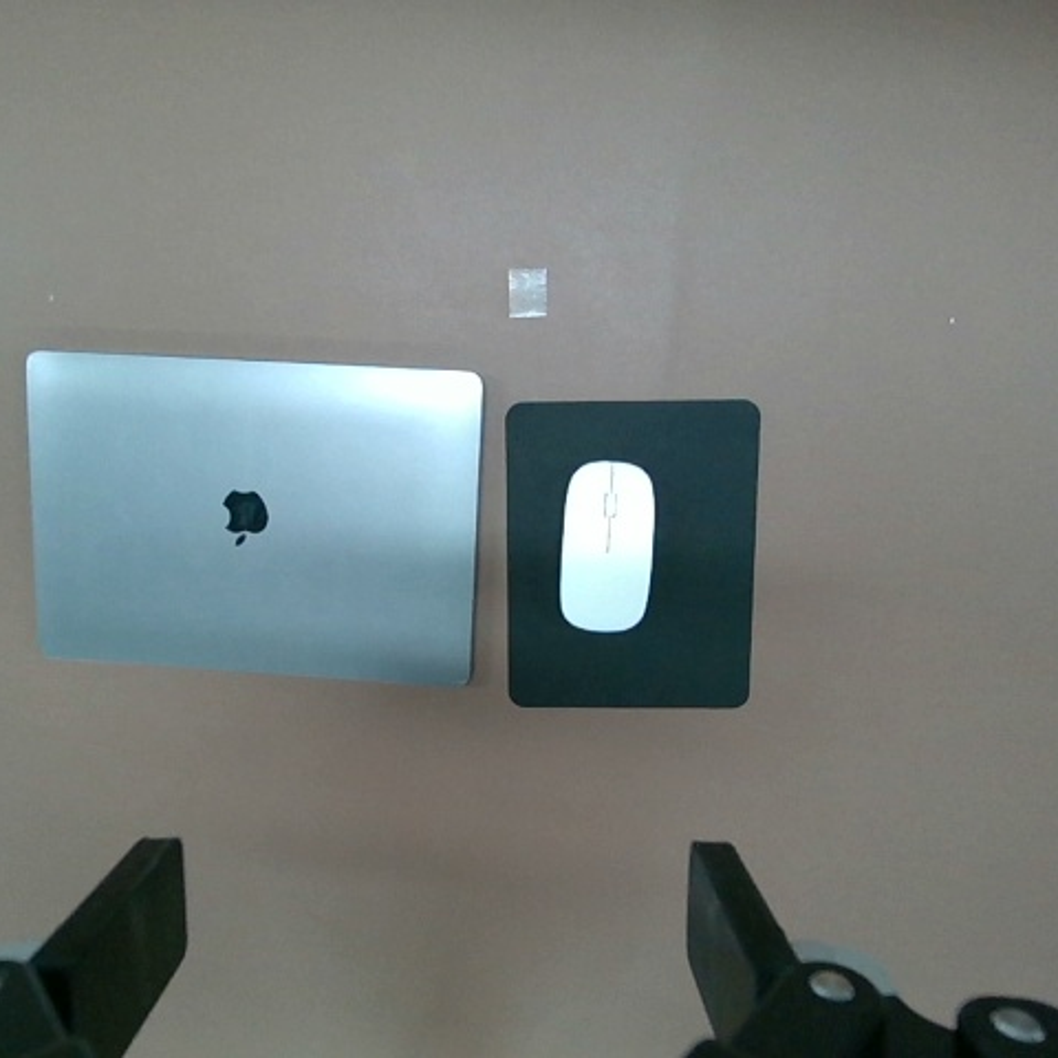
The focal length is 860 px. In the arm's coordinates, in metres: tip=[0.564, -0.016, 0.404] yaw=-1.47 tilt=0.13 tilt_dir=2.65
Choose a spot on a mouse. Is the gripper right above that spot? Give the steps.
Mouse: at (609, 505)
Where the gripper would land: (522, 509)
Gap right in the image ~ 0.056 m
Gap up in the image ~ 0.001 m
Image right, in the arm's axes = (cos(yaw), sin(yaw)) = (cos(-1.47), sin(-1.47)) = (0.101, -0.995)
Image up, in the arm's axes = (-sin(yaw), cos(yaw)) = (0.995, 0.101)
Move = gap right * image right + gap up * image up = 0.056 * (0.101, -0.995) + 0.001 * (0.995, 0.101) = (0.007, -0.056) m
Goal = tip + move = (0.564, -0.016) + (0.007, -0.056) = (0.571, -0.072) m
Distance to move = sqrt(0.007**2 + (-0.056)**2) = 0.056 m
Lined up (within 0.02 m)? 0.056 >= 0.02, so no
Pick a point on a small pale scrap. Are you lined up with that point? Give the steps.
Small pale scrap: at (525, 281)
Where the gripper would land: (522, 509)
Gap right in the image ~ 0.003 m
Gap up in the image ~ 0.146 m
Image right, in the arm's axes = (cos(yaw), sin(yaw)) = (cos(-1.47), sin(-1.47)) = (0.101, -0.995)
Image up, in the arm's axes = (-sin(yaw), cos(yaw)) = (0.995, 0.101)
Move = gap right * image right + gap up * image up = 0.003 * (0.101, -0.995) + 0.146 * (0.995, 0.101) = (0.146, 0.012) m
Goal = tip + move = (0.564, -0.016) + (0.146, 0.012) = (0.710, -0.004) m
Distance to move = sqrt(0.146**2 + 0.012**2) = 0.146 m
Lined up (within 0.02 m)? 0.146 >= 0.02, so no
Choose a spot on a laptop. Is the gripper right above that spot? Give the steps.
Laptop: at (256, 516)
Where the gripper would land: (522, 509)
Gap right in the image ~ -0.178 m
Gap up in the image ~ -0.002 m
Image right, in the arm's axes = (cos(yaw), sin(yaw)) = (cos(-1.47), sin(-1.47)) = (0.101, -0.995)
Image up, in the arm's axes = (-sin(yaw), cos(yaw)) = (0.995, 0.101)
Move = gap right * image right + gap up * image up = -0.178 * (0.101, -0.995) + (-0.002) * (0.995, 0.101) = (-0.020, 0.177) m
Goal = tip + move = (0.564, -0.016) + (-0.020, 0.177) = (0.544, 0.161) m
Distance to move = sqrt((-0.020)**2 + 0.177**2) = 0.178 m
Lined up (within 0.02 m)? 0.178 >= 0.02, so no
